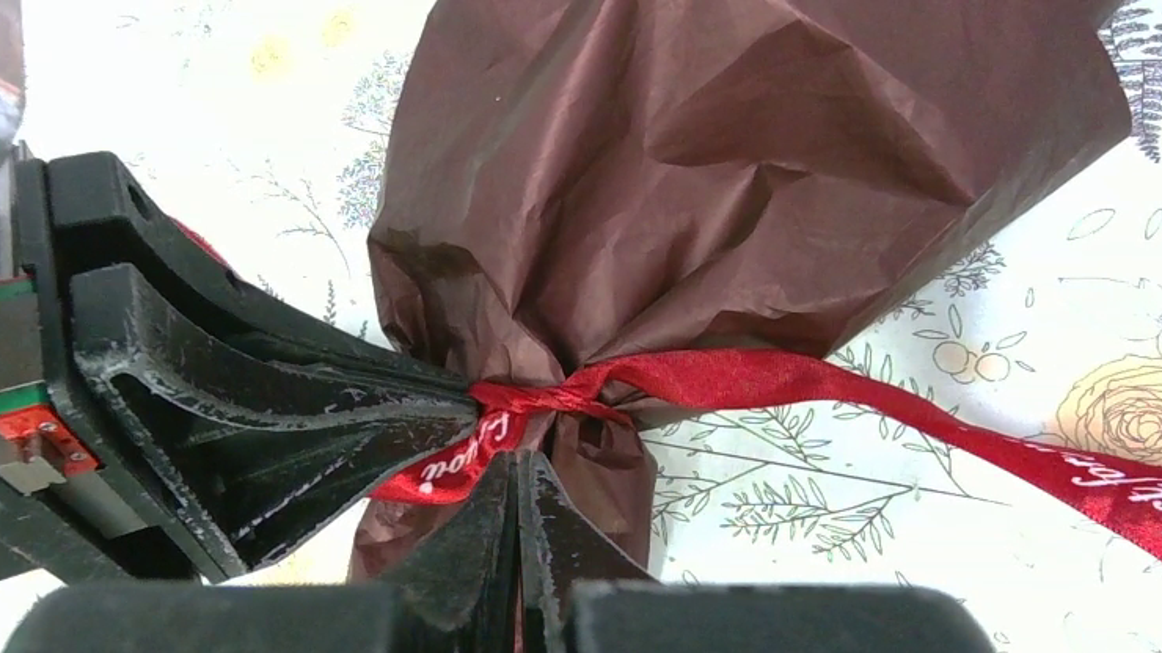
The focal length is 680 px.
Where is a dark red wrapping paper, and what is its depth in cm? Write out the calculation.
Position in the image: (694, 173)
Edges: (383, 192), (1049, 192)
Size in the image = 1049 − 383 = 666 px
Actual size ≈ 18.5 cm
Depth = focal length × actual size ÷ size in the image = 680 × 18.5 ÷ 666 = 18.9 cm
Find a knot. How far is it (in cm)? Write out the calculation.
Position in the image: (559, 399)
Edges: (469, 392), (607, 406)
Size in the image = √((607 − 469)² + (406 − 392)²) = 139 px
Actual size ≈ 4.2 cm
Depth = focal length × actual size ÷ size in the image = 680 × 4.2 ÷ 139 = 20.5 cm
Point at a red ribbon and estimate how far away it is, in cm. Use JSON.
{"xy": [1120, 490], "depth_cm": 17.0}
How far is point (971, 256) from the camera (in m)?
0.195
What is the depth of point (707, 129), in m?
0.171
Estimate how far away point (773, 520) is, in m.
0.208
